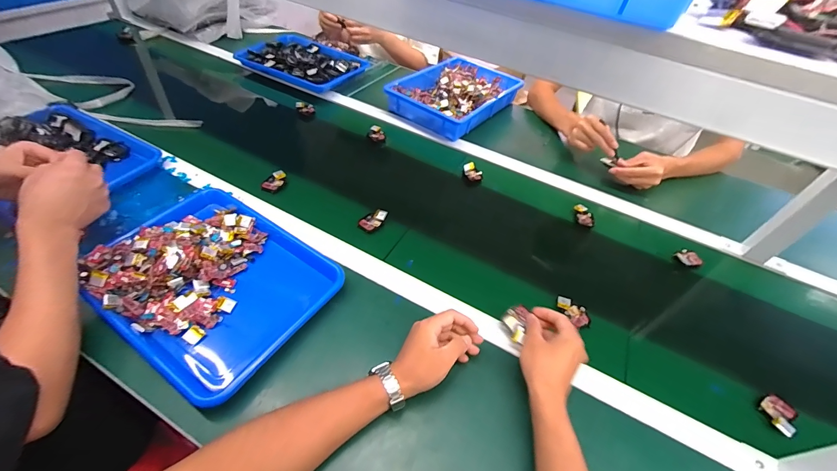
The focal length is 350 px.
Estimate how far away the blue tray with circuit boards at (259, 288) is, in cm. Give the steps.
Opposite edges: (134, 350), (266, 217)
Real span: about 28.9 cm
Span in pixels = sqrt((266 - 134)^2 + (350 - 217)^2) = 187 px
Depth = focal length * real span / span in pixels = 350 * 28.9 / 187 = 54.1 cm
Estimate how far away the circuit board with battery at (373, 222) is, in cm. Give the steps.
Opposite edges: (361, 229), (388, 212)
Real span: about 6.1 cm
Span in pixels = sqrt((388 - 361)^2 + (229 - 212)^2) = 32 px
Depth = focal length * real span / span in pixels = 350 * 6.1 / 32 = 66.7 cm
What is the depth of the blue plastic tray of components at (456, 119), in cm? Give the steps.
Opposite edges: (384, 91), (522, 81)
Real span: about 39.5 cm
Span in pixels = sqrt((522 - 384)^2 + (91 - 81)^2) = 138 px
Depth = focal length * real span / span in pixels = 350 * 39.5 / 138 = 100.2 cm
